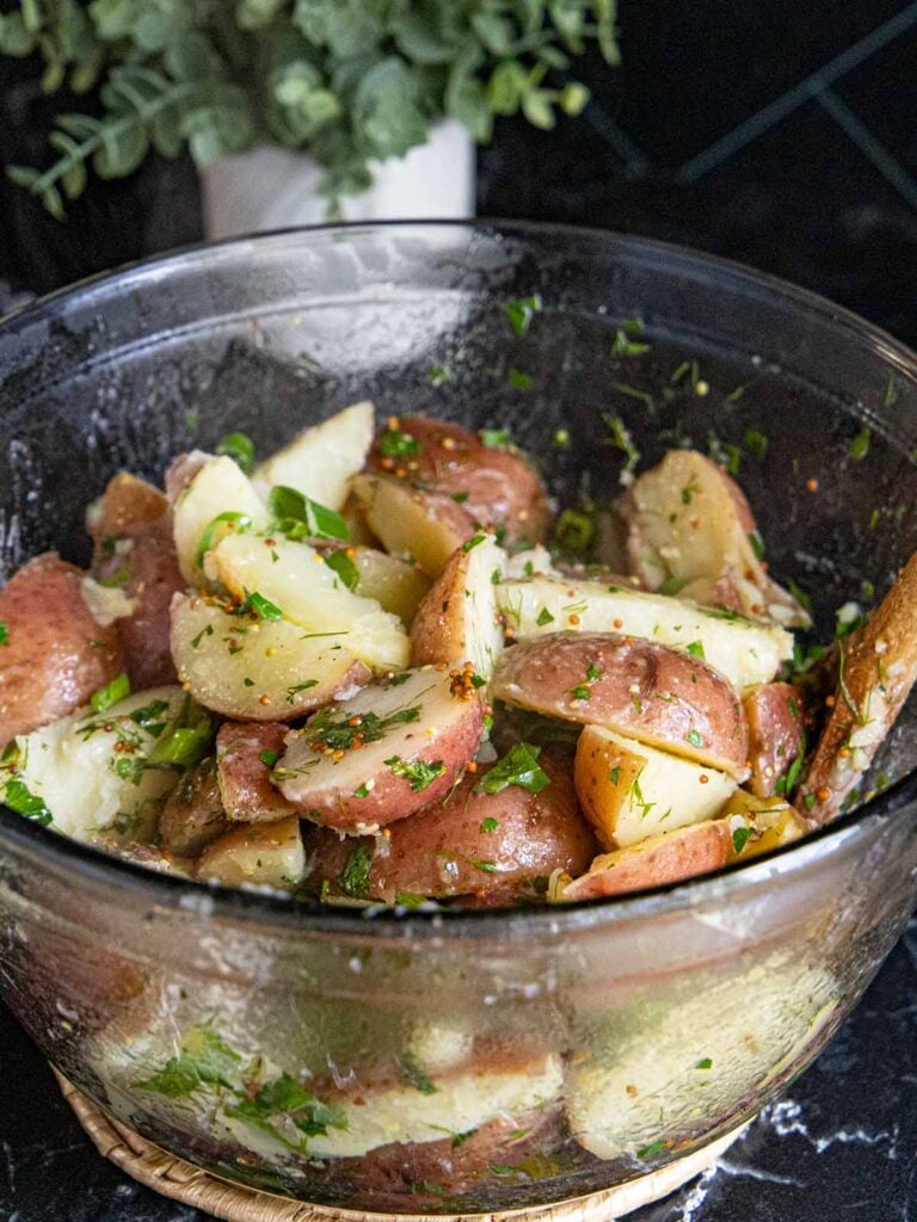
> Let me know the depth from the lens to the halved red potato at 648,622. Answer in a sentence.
The depth of the halved red potato at 648,622 is 52.9 cm.
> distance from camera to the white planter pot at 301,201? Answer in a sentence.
Along the camera's viewing axis, the white planter pot at 301,201 is 79.6 cm out.
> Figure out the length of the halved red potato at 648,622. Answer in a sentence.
Tip to tip, the halved red potato at 648,622 measures about 6.9 cm.
